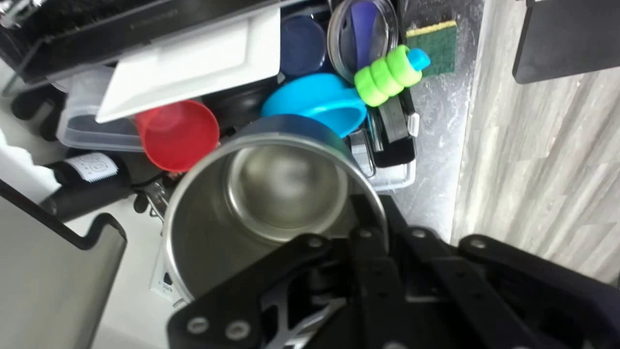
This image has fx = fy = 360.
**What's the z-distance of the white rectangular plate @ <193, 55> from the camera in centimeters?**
34.0

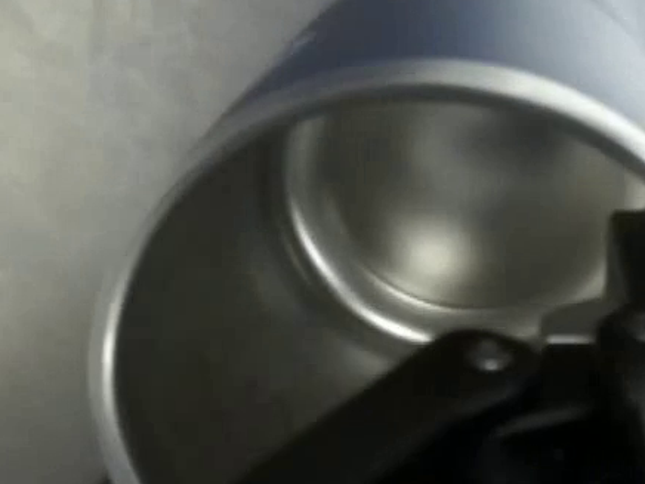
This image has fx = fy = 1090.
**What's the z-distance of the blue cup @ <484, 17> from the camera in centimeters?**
16.7

